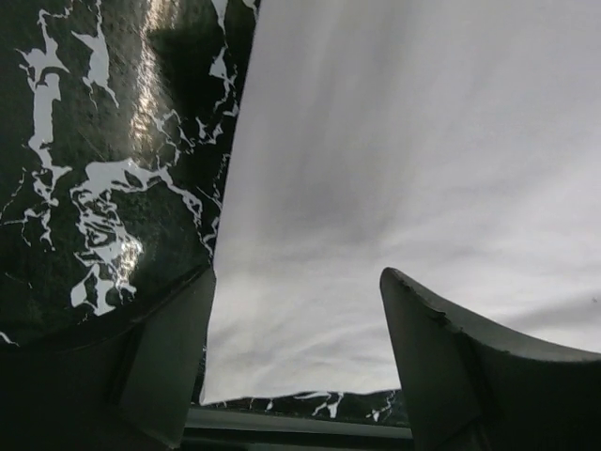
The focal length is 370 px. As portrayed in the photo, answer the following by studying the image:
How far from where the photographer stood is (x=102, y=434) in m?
0.070

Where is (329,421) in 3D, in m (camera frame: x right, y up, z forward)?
(0.019, -0.137, 0.259)

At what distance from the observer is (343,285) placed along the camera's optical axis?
0.178 m

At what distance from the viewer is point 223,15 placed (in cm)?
10.7

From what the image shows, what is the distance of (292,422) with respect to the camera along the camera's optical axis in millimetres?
256

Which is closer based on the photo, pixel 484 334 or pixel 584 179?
pixel 484 334

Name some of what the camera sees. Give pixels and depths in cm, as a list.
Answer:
- white cloth [422, 141]: 13.7 cm

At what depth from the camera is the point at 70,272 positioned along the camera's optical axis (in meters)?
0.157

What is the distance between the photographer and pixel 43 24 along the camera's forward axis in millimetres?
103

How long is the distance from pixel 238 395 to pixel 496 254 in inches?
6.67

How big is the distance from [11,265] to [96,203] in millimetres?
52

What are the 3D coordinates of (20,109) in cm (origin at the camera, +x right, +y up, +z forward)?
(-9.0, 3.8, 11.6)

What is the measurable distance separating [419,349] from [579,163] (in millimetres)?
111

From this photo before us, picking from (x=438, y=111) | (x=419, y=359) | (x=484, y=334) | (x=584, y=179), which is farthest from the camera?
(x=584, y=179)

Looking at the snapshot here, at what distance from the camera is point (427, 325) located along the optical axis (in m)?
0.099

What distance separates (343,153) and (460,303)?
0.114 meters

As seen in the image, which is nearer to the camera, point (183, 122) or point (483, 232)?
point (183, 122)

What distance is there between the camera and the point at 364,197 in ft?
0.489
